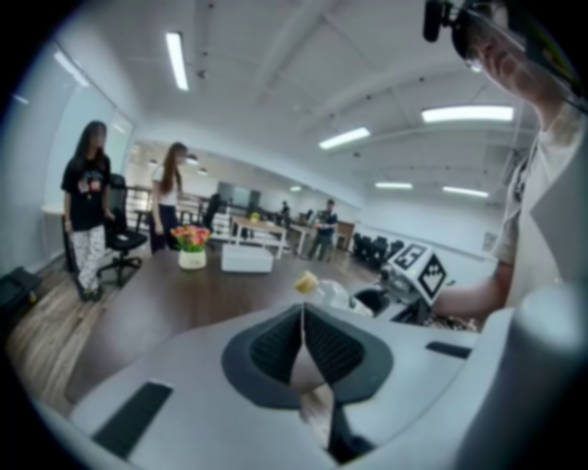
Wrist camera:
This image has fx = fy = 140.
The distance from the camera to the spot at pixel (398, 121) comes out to 6.8 ft.
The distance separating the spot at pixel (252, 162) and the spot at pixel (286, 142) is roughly 4.0 ft.
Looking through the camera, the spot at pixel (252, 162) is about 10.9 ft away.
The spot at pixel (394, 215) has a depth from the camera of 15.6 ft.
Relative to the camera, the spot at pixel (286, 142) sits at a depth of 12.0 ft.
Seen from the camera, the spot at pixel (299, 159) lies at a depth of 13.1 ft.
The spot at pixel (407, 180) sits 12.9 ft from the camera.
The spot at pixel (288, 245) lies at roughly 14.8 ft from the camera.
